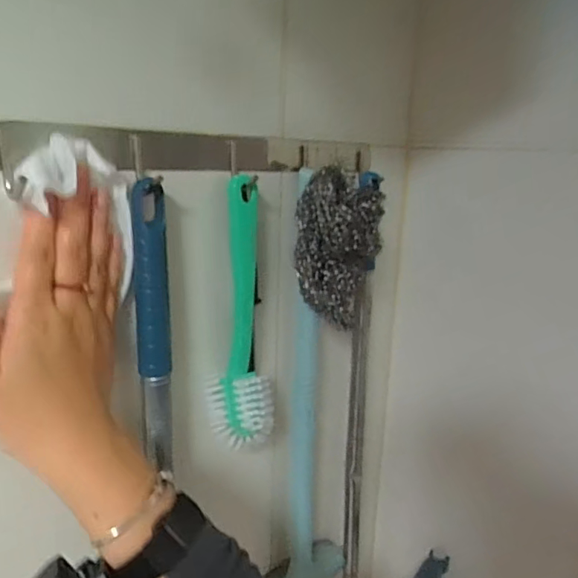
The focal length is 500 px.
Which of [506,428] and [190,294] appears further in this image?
[506,428]

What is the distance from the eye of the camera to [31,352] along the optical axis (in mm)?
273

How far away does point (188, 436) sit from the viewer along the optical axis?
1.338 ft

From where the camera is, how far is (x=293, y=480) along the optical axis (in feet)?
1.664

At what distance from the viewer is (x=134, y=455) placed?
0.975 ft

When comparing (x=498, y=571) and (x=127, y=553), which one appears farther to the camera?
(x=498, y=571)

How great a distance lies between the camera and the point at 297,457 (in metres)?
0.498

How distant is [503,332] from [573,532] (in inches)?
8.97

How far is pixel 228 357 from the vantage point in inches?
15.82

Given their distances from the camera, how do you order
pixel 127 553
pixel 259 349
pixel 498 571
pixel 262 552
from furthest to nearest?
pixel 498 571 → pixel 262 552 → pixel 259 349 → pixel 127 553

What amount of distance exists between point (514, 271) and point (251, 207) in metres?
0.392

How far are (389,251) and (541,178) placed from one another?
209mm

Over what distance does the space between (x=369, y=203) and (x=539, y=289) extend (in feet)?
0.984

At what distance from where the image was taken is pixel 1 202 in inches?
11.09

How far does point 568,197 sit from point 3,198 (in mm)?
542

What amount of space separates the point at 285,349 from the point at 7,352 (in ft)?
0.820

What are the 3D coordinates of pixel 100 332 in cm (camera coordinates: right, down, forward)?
(-11.7, 2.7, 31.2)

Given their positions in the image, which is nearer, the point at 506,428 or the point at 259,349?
the point at 259,349

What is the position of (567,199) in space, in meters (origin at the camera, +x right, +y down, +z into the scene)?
(0.308, -0.099, 0.553)

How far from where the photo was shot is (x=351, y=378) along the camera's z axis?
21.08 inches

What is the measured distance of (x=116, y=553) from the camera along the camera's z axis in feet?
0.895

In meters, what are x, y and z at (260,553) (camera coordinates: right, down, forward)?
(-0.029, 0.273, 0.517)

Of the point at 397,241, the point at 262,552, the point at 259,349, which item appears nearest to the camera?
the point at 259,349
